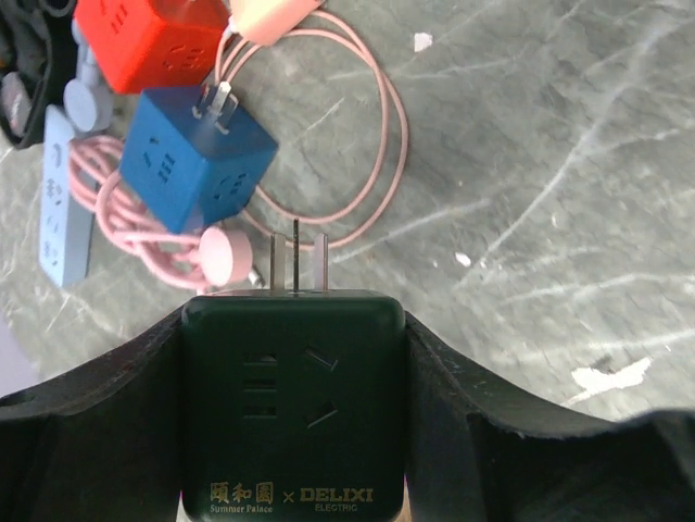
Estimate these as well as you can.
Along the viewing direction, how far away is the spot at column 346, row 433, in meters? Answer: 0.112 meters
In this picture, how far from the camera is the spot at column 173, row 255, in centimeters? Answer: 32.2 centimeters
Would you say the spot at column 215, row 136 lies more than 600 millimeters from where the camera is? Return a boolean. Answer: false
